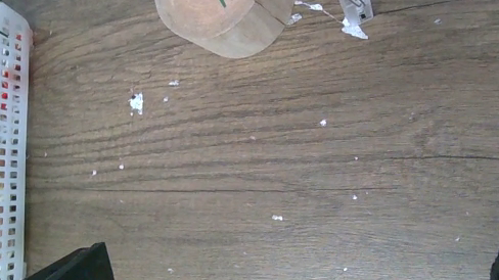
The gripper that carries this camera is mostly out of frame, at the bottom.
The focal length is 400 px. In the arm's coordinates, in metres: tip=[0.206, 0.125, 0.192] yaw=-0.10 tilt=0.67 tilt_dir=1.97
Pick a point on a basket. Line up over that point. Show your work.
Basket: at (7, 35)
Going straight down, the gripper lands at: (414, 220)
Error right in the image ≈ -0.369 m
Error up in the image ≈ 0.167 m
Image right, in the arm's axes = (cos(yaw), sin(yaw)) = (cos(-0.10), sin(-0.10)) = (0.995, -0.100)
Image up, in the arm's axes = (-sin(yaw), cos(yaw)) = (0.100, 0.995)
Move = error right × image right + error up × image up = -0.369 × (0.995, -0.100) + 0.167 × (0.100, 0.995) = (-0.350, 0.203) m
Goal = tip + move = (0.206, 0.125) + (-0.350, 0.203) = (-0.144, 0.328) m
Distance to move = √((-0.350)² + 0.203²) = 0.405 m
Already lined up (within 0.02 m)? 0.405 ≥ 0.02, so no
